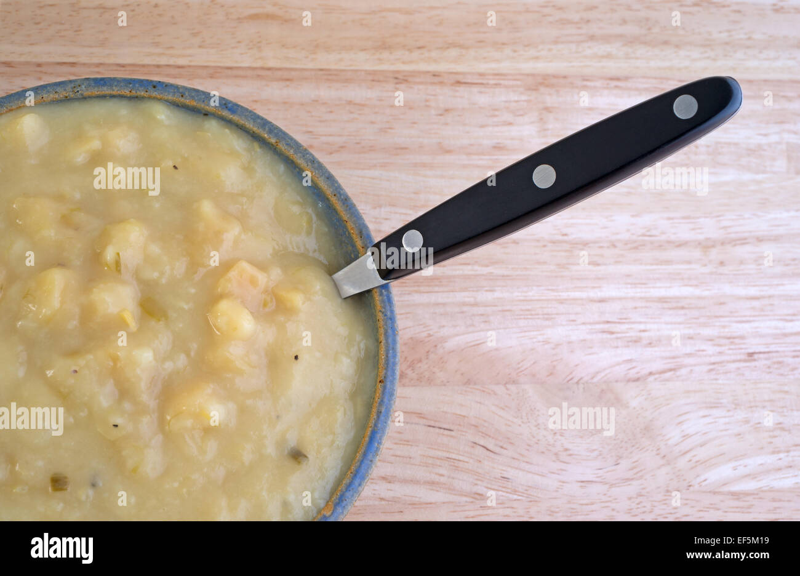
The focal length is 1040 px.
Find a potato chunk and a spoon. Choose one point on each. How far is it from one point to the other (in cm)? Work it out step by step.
Potato chunk: pixel (195, 408), depth ≈ 28.2 cm
Spoon: pixel (547, 181), depth ≈ 27.3 cm
Gap in the image plane ≈ 11.2 cm
Depth gap = 28.2 − 27.3 = 0.9 cm
Total distance = √(gap in the image plane² + depth gap²) = √(11.2² + 0.9²) = 11.2 cm
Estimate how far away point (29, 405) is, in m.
0.279
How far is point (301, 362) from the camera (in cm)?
29.4
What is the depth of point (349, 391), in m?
0.303
